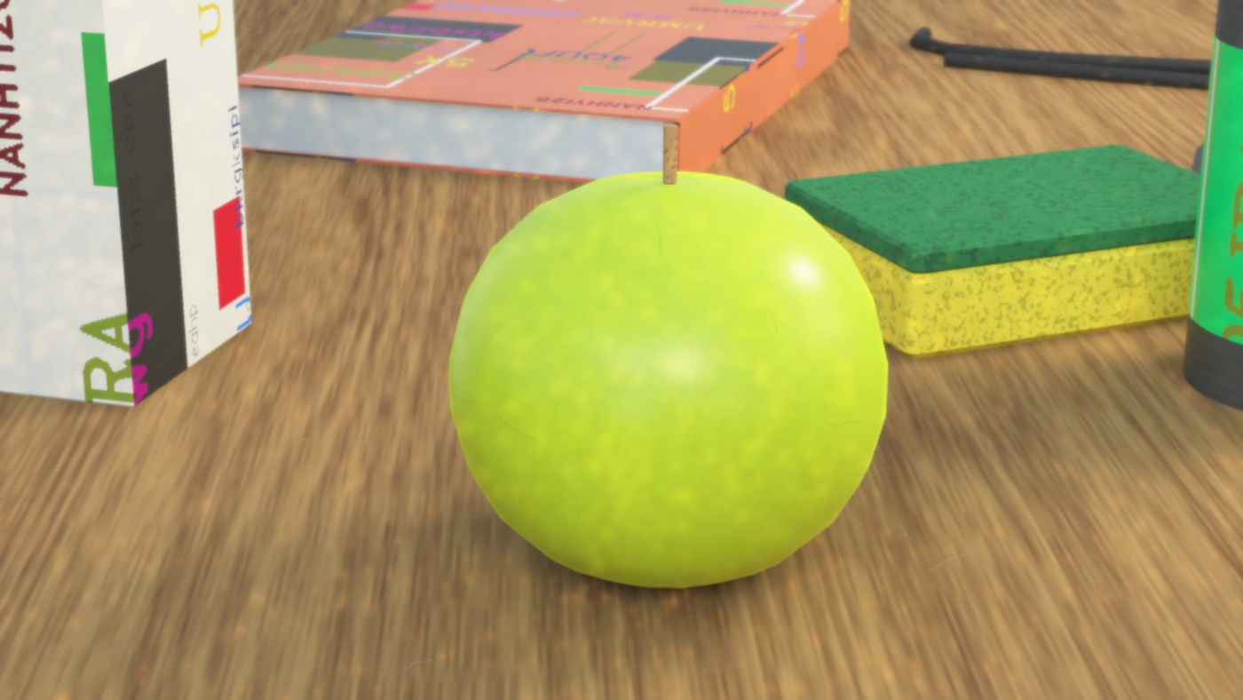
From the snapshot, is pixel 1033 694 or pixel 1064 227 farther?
pixel 1064 227

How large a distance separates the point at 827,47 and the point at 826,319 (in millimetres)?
458

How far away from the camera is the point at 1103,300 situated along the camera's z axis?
51.4cm

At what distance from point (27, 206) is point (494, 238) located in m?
0.161

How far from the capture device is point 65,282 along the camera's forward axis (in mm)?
463

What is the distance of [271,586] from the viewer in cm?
38.6

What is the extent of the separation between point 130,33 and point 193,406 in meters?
0.081

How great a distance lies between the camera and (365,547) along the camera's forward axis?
1.318ft

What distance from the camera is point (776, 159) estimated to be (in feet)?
2.213

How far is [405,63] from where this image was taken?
27.71 inches

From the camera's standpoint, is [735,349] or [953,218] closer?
[735,349]

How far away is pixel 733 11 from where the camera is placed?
2.592 ft

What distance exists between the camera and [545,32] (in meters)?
0.753

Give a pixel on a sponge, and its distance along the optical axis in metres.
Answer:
[1014,245], 0.499 metres

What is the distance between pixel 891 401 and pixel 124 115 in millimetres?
176

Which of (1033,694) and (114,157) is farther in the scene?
(114,157)

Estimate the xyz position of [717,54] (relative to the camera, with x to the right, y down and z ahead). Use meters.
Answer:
(0.032, -0.098, 0.718)

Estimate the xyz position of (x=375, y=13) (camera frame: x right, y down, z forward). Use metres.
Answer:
(-0.103, -0.141, 0.902)
